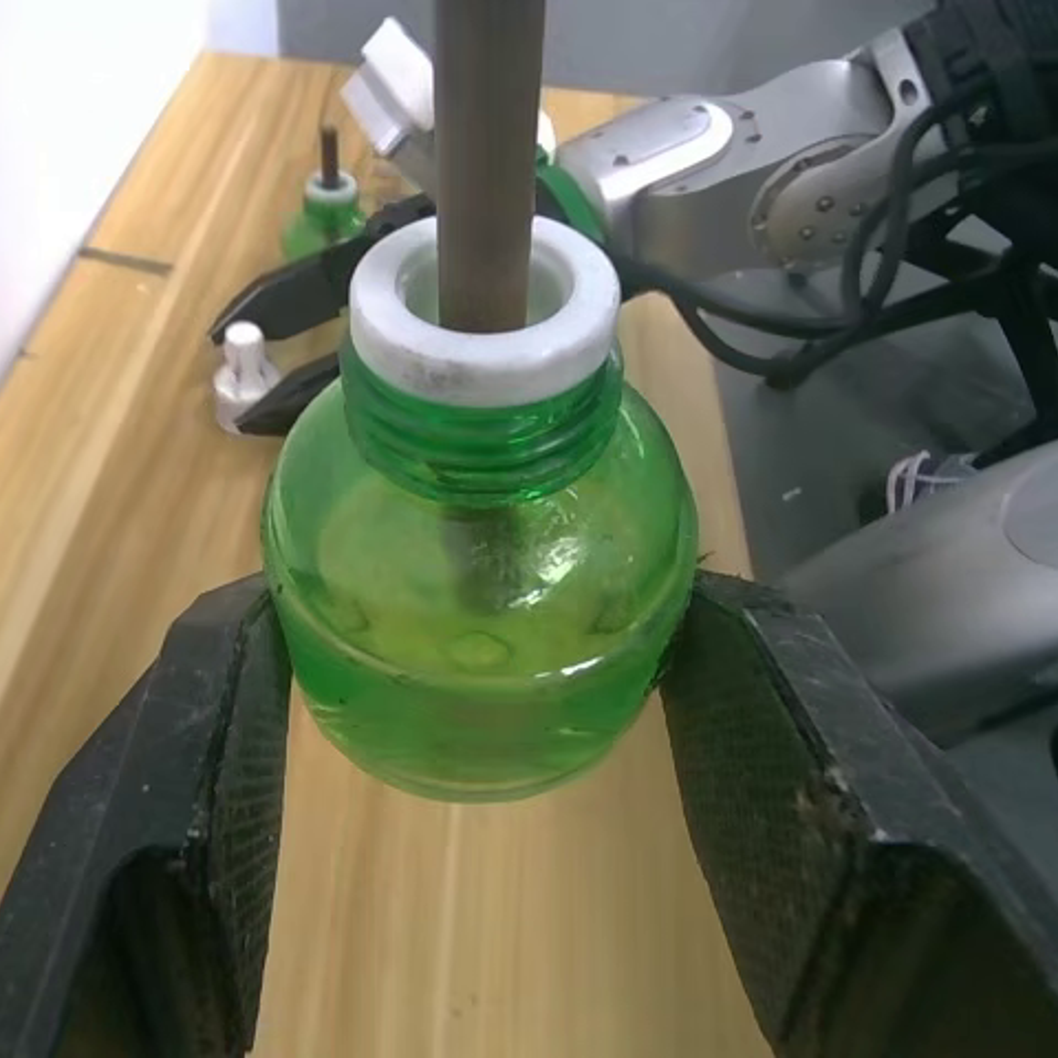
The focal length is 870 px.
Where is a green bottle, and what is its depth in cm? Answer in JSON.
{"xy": [481, 534], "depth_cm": 7.5}
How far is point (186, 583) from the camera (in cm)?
28.3
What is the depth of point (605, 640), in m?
0.08
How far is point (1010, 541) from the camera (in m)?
0.34
